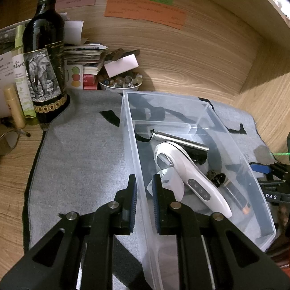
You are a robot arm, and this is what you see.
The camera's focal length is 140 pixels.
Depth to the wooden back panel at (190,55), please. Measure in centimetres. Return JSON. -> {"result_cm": 32.8}
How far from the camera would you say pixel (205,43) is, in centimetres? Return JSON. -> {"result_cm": 29.3}
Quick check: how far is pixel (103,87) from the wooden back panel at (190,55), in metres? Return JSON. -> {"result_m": 0.269}
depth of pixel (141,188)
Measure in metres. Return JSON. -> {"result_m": 0.108}
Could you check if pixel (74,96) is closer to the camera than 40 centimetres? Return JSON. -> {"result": true}
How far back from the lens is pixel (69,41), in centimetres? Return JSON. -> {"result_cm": 17.4}
